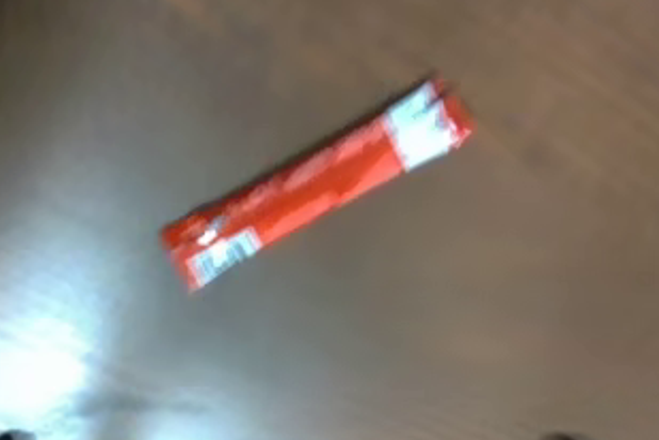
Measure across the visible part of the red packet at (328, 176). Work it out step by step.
True span ≈ 16.3 cm
Opposite edges: (173, 263), (461, 104)
Span in the image = √((461 - 173)² + (263 - 104)²) = 329 px
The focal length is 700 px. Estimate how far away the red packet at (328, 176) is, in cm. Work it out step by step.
Depth = focal length · true span / span in the image = 700 · 16.3 / 329 = 34.7 cm
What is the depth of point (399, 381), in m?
0.38
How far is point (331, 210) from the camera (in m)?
0.35
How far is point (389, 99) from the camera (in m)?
0.34
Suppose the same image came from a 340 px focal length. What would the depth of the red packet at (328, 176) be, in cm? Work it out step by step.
Depth = focal length · true span / span in the image = 340 · 16.3 / 329 = 16.8 cm
